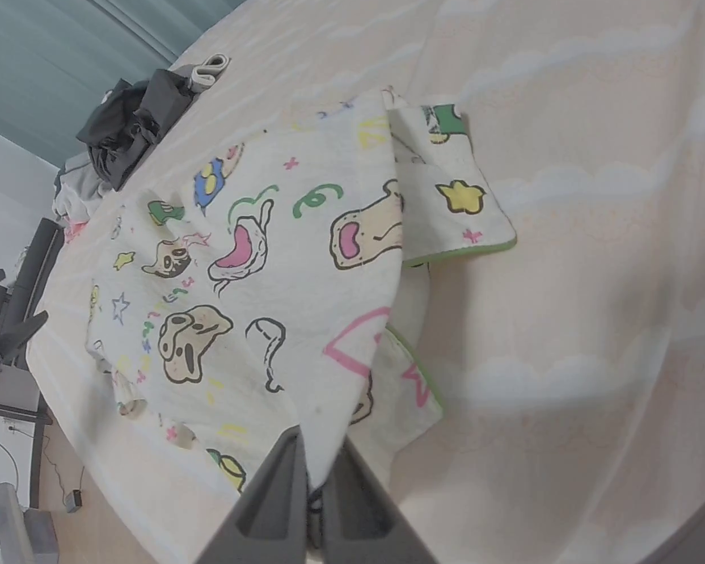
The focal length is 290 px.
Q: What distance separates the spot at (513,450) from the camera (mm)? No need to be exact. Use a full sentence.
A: Seen from the camera, the spot at (513,450) lies at a depth of 91 mm.
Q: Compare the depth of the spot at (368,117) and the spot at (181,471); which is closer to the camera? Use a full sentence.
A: In this photo, of the spot at (368,117) and the spot at (181,471), the one closer to the camera is the spot at (368,117).
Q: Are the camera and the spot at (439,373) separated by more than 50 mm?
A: yes
